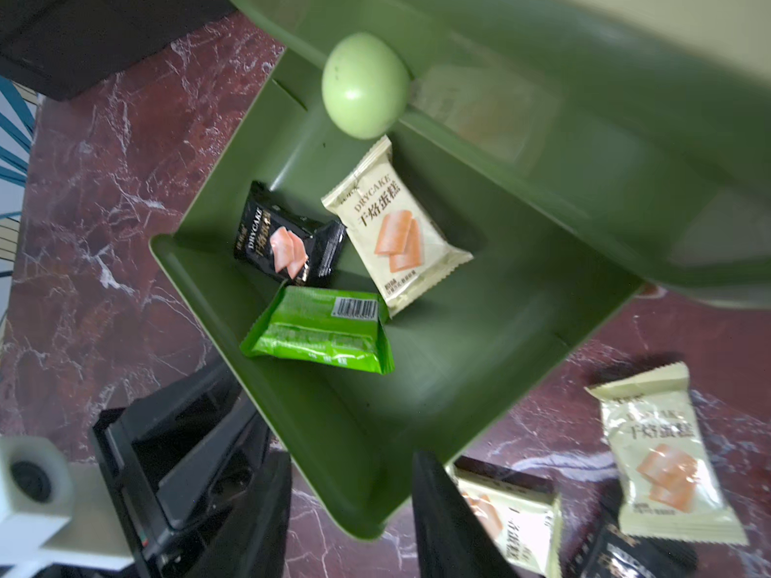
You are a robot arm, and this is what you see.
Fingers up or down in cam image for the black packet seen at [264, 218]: up
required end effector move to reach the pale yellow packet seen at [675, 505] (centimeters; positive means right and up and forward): +19, -11, +5
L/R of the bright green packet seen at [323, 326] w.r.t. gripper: left
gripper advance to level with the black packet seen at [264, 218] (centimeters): 15
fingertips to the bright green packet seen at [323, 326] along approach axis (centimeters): 8
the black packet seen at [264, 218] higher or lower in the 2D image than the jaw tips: higher
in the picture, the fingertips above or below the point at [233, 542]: above
